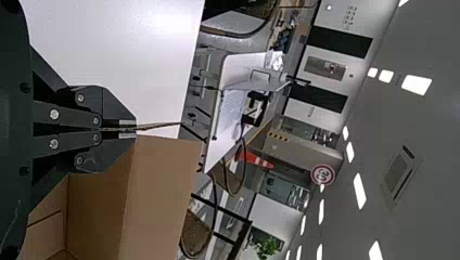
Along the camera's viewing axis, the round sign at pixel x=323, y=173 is 474 cm out.
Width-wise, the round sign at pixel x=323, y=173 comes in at 46 cm.
